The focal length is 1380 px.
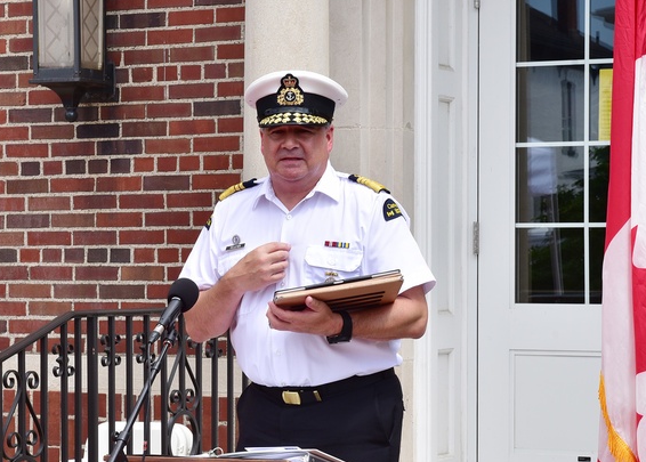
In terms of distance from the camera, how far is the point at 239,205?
396cm

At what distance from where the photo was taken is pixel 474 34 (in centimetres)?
621

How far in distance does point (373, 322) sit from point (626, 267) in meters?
0.68

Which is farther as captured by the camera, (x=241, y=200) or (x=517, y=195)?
(x=517, y=195)

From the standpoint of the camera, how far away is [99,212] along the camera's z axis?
6.37 meters

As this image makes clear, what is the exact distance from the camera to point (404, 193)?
5.86m

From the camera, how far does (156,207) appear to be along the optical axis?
626 cm

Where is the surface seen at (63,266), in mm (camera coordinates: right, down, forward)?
(-1214, 165, 6427)

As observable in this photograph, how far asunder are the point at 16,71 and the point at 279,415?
3364mm

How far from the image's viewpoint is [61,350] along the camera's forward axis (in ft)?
16.2

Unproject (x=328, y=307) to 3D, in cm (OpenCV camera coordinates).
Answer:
(1, 19, 347)

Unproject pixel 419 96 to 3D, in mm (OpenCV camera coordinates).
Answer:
(413, -576, 5945)

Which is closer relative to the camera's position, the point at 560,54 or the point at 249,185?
the point at 249,185

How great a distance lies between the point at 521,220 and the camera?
20.2ft

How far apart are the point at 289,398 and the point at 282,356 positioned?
11 centimetres

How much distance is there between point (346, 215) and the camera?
383 centimetres

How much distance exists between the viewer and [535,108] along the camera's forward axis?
614 cm

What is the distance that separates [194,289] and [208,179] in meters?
3.05

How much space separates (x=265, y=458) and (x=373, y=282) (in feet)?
1.88

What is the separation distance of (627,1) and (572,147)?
236 cm

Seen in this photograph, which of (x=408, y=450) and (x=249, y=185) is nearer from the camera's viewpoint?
(x=249, y=185)
